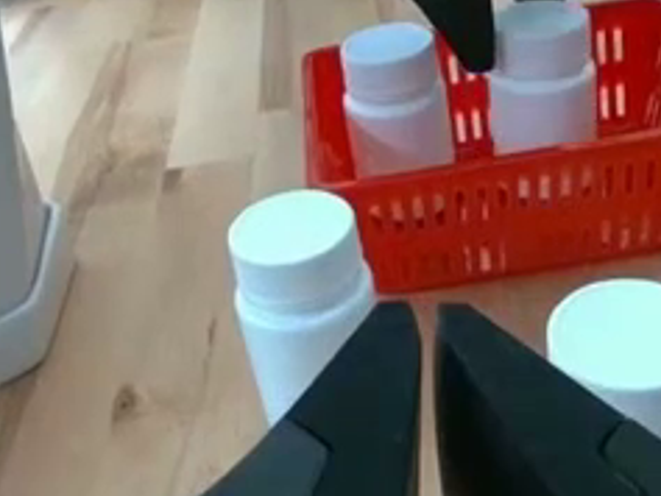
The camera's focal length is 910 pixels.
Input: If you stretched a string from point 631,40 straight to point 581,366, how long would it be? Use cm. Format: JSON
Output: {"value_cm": 22.2}
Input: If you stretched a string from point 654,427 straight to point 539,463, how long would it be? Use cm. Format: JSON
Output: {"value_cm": 14.5}
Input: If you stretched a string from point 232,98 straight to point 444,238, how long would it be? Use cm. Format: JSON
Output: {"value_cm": 22.2}
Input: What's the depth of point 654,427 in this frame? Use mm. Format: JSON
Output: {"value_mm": 199}
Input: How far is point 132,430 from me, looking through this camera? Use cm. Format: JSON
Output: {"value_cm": 30.5}
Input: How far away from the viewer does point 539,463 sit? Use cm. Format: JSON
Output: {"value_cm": 6.7}
